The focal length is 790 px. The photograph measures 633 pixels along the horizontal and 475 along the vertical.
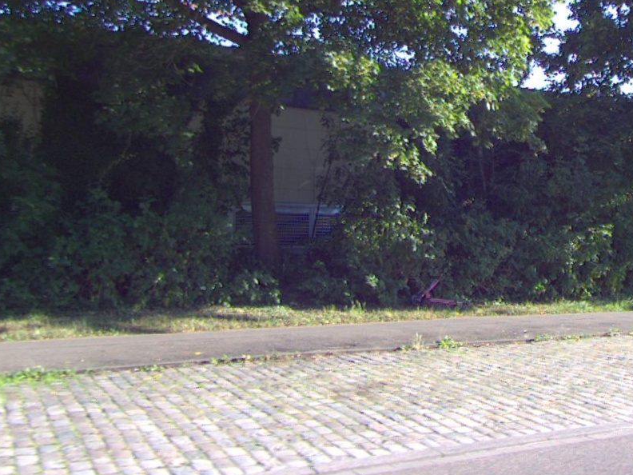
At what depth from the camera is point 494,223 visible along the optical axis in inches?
637

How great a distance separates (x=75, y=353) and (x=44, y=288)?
150 inches

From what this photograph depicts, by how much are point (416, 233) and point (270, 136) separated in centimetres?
434

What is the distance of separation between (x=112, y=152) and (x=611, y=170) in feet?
37.8

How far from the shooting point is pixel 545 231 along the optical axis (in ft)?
54.2

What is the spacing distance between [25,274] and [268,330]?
4296 mm

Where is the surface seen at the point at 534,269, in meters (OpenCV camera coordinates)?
(4.95, 0.71, 17.46)

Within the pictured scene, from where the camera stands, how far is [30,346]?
10.1 metres

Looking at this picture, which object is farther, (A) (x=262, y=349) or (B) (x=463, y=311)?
(B) (x=463, y=311)

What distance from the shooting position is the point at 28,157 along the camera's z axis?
1445cm

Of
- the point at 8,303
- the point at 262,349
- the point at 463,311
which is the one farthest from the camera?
the point at 463,311

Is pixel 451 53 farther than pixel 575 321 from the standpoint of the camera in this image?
Yes

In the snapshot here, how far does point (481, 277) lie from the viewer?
16506 millimetres

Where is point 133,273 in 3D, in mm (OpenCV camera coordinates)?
(-3161, 604, 14246)

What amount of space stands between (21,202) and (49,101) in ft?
14.4

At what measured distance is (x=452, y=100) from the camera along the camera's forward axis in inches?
513

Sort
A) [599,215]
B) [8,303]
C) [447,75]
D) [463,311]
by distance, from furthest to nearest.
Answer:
[599,215] → [463,311] → [8,303] → [447,75]

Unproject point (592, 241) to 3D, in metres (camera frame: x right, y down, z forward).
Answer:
(6.23, 0.09, 17.21)

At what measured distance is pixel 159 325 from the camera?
12029 millimetres

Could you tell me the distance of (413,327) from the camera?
11854 millimetres

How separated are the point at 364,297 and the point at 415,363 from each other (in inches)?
234

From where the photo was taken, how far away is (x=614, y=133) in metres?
18.1

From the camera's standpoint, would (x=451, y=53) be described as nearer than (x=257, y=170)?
Yes
